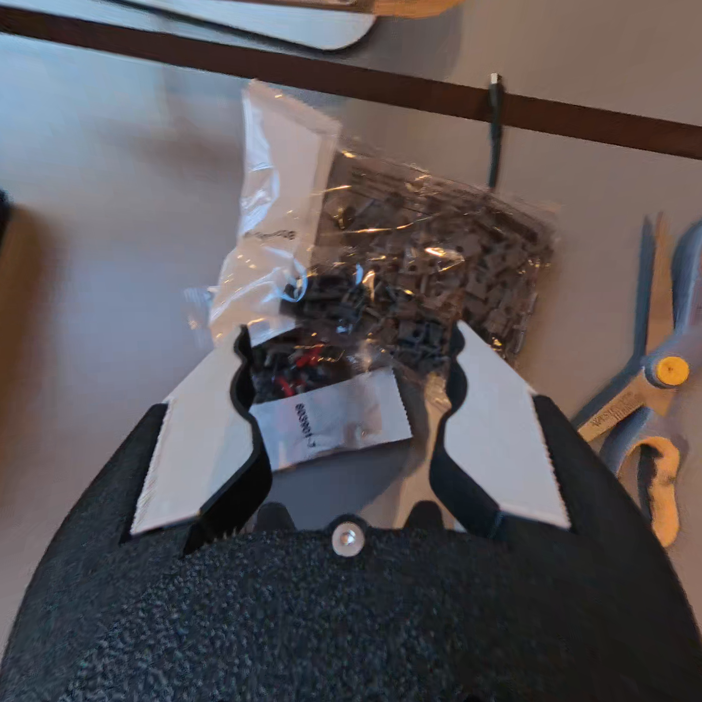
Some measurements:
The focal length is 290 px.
**camera distance: pixel x=385, y=431 less than pixel x=186, y=492? Reply YES or NO.**
NO

**Where along the depth axis is pixel x=263, y=356, counting from the camera in inches? Say it as you would aloud.**
Seven inches

**I'm checking: pixel x=102, y=62 further than 19 inches from the camera? Reply YES or NO.**
NO

**Estimate the true distance between pixel x=623, y=7 and pixel x=39, y=676. Measure in inches. Say it as you would aloud.**
Fifteen inches

**is pixel x=488, y=368 further away than 8 inches from cam
Reply YES or NO.**
NO

**I'd like the distance from the camera to pixel x=623, y=7. Measure in inches. Say it as you would aloud.**
Seven inches

